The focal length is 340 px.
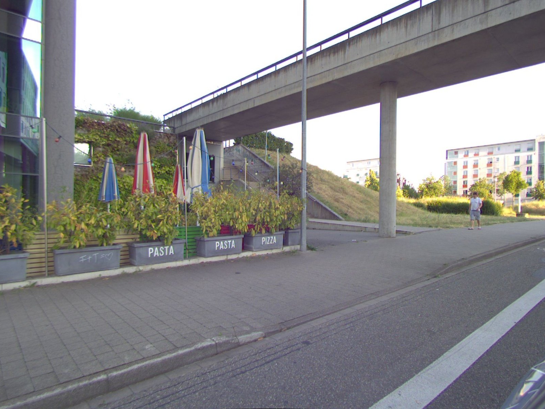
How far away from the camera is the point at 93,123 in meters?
18.3

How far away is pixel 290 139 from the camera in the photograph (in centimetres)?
3167

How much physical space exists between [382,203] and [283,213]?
5510 mm

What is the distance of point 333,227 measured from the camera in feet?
53.8

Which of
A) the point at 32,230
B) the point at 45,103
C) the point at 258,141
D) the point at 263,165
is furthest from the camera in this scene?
the point at 258,141

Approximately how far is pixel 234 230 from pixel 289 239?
5.46ft

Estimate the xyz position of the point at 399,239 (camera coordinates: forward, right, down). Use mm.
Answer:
(11292, 4225, 1115)

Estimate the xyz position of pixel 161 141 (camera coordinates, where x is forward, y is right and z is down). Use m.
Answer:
(20.77, -6.84, -3.72)

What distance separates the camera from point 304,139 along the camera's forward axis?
8939 millimetres

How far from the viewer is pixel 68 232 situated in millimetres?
5622

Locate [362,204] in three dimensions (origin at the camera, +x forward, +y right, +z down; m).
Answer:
(25.00, 6.68, -0.01)

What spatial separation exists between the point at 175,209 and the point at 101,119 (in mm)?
14632

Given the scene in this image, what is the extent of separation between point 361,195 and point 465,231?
14374 mm

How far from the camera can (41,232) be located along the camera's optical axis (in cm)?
575

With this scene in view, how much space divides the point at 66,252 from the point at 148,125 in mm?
15895

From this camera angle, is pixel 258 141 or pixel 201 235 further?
pixel 258 141

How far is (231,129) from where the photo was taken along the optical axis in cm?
2063

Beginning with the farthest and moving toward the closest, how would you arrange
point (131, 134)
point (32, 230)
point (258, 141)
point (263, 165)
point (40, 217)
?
point (258, 141)
point (263, 165)
point (131, 134)
point (32, 230)
point (40, 217)

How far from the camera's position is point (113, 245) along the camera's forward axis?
6000 mm

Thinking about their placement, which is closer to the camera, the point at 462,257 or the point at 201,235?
the point at 201,235

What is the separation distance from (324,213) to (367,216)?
271 cm

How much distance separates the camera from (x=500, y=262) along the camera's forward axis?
26.4ft

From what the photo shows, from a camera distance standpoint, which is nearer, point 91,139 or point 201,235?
point 201,235
